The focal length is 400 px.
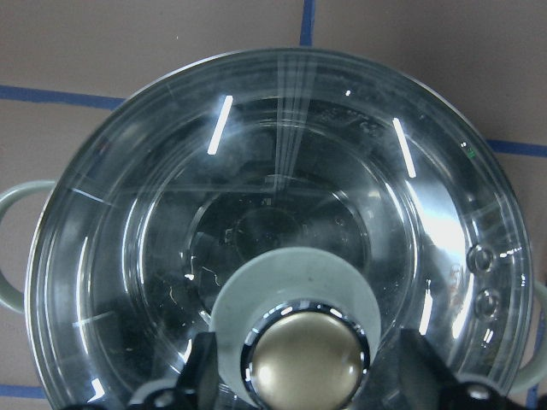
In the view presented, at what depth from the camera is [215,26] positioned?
0.987ft

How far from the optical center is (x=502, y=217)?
0.638ft

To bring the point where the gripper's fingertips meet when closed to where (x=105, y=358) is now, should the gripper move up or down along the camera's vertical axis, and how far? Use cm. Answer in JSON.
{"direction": "down", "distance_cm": 1.9}

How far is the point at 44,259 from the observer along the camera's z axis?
0.180 m

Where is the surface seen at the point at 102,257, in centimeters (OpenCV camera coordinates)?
(-8.8, 2.7, 19.8)

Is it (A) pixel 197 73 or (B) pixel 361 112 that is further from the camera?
(B) pixel 361 112

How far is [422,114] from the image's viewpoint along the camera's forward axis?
0.193 meters

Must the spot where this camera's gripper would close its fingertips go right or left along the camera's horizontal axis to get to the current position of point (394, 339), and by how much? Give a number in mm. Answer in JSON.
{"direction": "right", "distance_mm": 56}

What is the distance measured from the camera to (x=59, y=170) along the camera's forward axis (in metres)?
0.307

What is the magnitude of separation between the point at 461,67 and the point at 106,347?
320mm

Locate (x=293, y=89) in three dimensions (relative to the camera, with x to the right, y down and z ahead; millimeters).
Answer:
(8, -57, 195)

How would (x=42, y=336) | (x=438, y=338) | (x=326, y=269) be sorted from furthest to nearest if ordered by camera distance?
(x=438, y=338) > (x=42, y=336) > (x=326, y=269)

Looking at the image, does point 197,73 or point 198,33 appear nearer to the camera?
point 197,73

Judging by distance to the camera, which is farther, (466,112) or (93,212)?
(466,112)

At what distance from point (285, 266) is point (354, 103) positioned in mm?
93

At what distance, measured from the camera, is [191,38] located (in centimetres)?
30.1

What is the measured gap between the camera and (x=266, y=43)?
0.305 meters

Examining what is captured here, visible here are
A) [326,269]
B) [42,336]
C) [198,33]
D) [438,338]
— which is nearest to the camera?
[326,269]

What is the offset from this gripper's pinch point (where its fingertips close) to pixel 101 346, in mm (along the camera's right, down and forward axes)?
(-100, 13, 37)

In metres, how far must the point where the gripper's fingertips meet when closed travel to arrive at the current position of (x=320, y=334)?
0.028

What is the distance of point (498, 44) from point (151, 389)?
1.144 feet

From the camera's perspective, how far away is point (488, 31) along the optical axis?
1.037ft

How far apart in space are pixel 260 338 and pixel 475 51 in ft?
0.977

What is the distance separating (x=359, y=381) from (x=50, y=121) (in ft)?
0.946

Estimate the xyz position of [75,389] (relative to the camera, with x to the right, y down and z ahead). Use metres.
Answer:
(-0.096, 0.088, 0.187)

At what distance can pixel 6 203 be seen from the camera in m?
0.195

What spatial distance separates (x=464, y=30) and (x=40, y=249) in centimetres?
33.2
